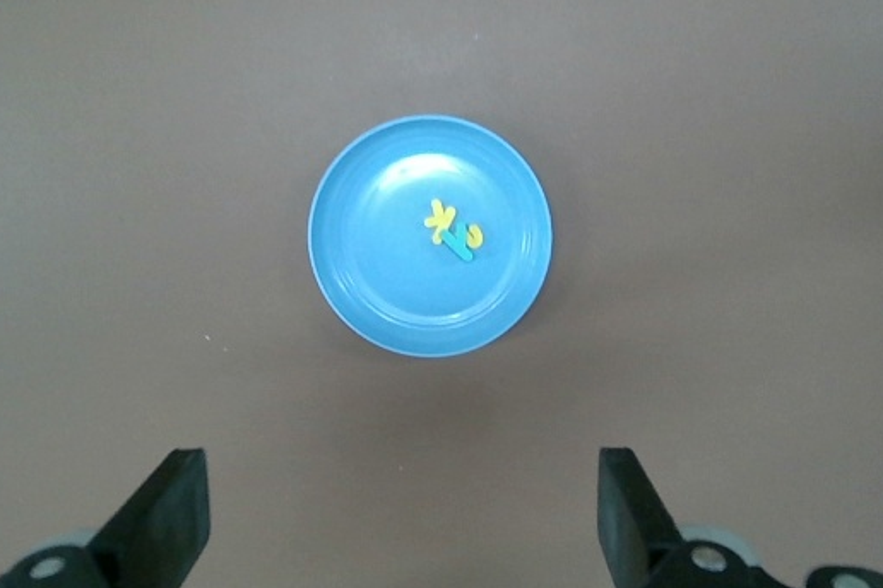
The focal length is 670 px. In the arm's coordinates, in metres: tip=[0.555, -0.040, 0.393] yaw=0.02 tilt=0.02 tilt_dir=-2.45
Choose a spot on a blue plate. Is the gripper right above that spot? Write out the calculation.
Blue plate: at (428, 221)
Where the gripper would land: (443, 239)
Gap right in the image ≈ -0.012 m
Gap up in the image ≈ 0.015 m
Image right, in the arm's axes = (cos(yaw), sin(yaw)) = (cos(0.02), sin(0.02)) = (1.000, 0.020)
Image up, in the arm's axes = (-sin(yaw), cos(yaw)) = (-0.020, 1.000)
Move = gap right × image right + gap up × image up = -0.012 × (1.000, 0.020) + 0.015 × (-0.020, 1.000) = (-0.012, 0.015) m
New position = tip + move = (0.555, -0.040) + (-0.012, 0.015) = (0.543, -0.025) m
Length of the move = √((-0.012)² + 0.015²) = 0.019 m
Lined up (within 0.02 m)? 0.019 < 0.02, so yes
